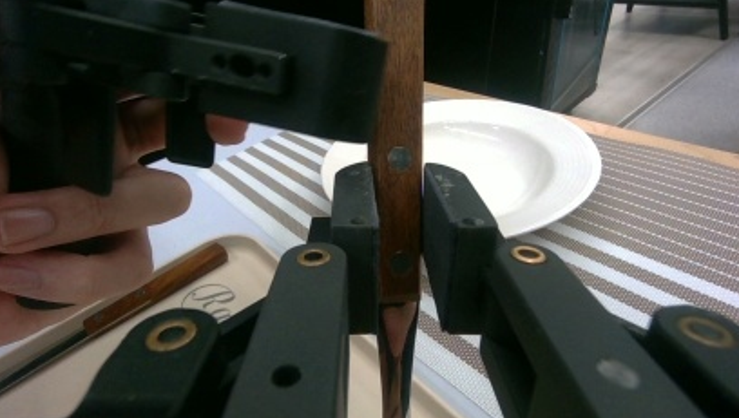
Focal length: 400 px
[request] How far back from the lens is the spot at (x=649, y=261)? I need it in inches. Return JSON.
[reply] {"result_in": 9.8}
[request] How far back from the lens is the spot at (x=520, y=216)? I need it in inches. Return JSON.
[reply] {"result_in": 9.9}
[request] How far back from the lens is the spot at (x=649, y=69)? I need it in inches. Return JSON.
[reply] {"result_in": 87.9}
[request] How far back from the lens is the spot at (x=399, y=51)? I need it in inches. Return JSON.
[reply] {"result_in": 3.6}
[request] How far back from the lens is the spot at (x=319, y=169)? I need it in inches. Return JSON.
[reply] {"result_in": 15.4}
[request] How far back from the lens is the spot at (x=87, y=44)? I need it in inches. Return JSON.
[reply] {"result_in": 3.0}
